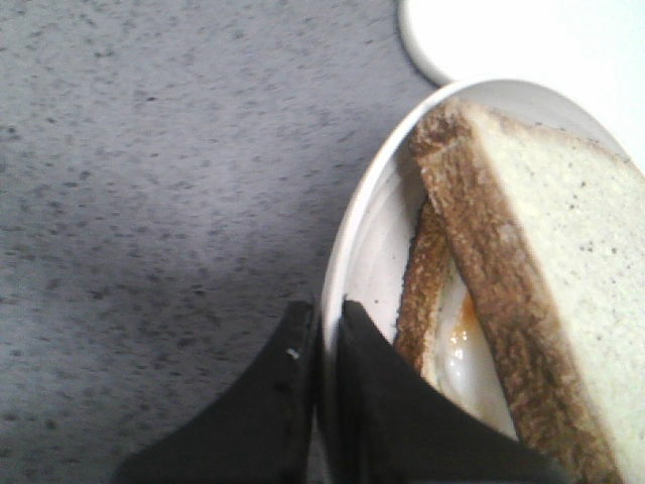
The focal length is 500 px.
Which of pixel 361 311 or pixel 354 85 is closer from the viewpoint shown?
pixel 361 311

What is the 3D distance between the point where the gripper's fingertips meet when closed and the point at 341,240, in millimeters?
30

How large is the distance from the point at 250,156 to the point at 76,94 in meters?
0.064

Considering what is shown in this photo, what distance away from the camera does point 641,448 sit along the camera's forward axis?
119 mm

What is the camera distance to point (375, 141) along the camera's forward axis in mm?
232

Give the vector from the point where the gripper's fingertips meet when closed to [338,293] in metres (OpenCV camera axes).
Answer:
(0.004, -0.016, 0.003)

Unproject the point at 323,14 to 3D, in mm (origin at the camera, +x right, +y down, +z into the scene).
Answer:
(0, -96, 231)

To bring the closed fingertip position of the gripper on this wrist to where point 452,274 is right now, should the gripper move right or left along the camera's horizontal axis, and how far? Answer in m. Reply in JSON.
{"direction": "right", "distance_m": 0.041}

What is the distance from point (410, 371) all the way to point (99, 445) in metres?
0.119

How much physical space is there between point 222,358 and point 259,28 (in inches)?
5.34

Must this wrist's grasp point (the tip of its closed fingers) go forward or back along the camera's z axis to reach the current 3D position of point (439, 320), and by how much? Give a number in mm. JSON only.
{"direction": "forward", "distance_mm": 37}

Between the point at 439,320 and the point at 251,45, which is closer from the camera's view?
the point at 439,320

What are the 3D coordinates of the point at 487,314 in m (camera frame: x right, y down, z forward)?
(0.043, 0.024, 0.131)

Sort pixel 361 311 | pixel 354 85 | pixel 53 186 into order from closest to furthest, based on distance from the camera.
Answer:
pixel 361 311 → pixel 53 186 → pixel 354 85

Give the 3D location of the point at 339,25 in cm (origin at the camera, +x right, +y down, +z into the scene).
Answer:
(0.7, -9.2, 23.4)

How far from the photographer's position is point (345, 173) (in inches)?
8.63

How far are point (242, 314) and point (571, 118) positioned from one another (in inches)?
5.72

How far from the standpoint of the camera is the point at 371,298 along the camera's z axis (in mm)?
152

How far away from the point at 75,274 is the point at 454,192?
0.397 feet

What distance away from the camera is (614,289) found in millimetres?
151

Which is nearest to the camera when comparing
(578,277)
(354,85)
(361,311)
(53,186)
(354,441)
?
(354,441)

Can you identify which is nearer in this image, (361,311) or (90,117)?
(361,311)

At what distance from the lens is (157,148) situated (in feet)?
0.595

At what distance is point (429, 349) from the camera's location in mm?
150

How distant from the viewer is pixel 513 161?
0.472ft

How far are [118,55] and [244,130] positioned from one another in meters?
0.052

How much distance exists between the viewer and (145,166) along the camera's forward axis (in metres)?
0.178
